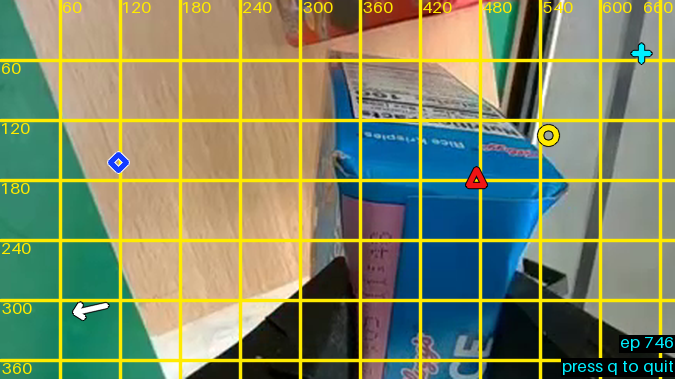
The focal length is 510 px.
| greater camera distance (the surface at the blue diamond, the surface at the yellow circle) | the surface at the yellow circle |
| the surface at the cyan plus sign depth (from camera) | 1580 millimeters |
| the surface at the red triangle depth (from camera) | 80 millimeters |
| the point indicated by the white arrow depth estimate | 346 millimeters |
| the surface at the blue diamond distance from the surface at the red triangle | 167 millimeters |
